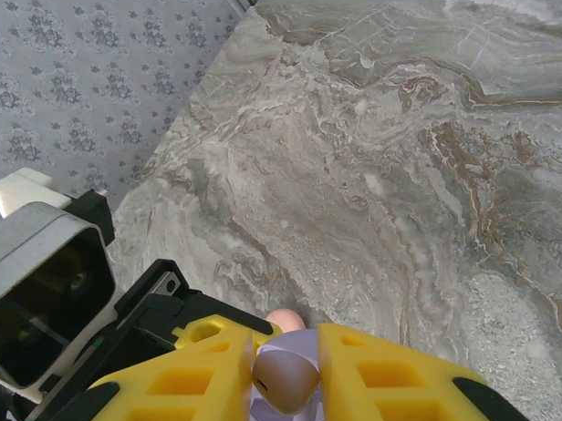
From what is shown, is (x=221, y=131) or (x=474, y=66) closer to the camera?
(x=474, y=66)

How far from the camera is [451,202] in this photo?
13.01 inches

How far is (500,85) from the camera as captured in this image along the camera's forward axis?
34.9 centimetres

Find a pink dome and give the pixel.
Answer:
[284,319]

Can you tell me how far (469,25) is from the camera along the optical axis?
39.6 centimetres

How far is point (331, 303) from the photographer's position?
35.5 centimetres

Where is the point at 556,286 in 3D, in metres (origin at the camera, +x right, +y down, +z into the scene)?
(0.206, 0.057, 0.264)

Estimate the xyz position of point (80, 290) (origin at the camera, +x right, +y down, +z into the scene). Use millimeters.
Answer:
(-67, 27, 119)

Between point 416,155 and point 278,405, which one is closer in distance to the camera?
point 278,405

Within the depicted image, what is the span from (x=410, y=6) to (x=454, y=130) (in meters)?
0.21

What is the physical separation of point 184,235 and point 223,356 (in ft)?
1.52

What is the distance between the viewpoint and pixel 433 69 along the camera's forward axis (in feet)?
1.31

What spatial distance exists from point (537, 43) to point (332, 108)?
0.22 m

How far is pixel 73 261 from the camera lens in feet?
0.36

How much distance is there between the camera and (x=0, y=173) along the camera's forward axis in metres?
0.56

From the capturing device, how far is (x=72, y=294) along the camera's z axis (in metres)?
0.12

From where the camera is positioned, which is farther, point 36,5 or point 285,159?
point 36,5

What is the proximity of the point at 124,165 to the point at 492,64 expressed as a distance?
0.62 metres
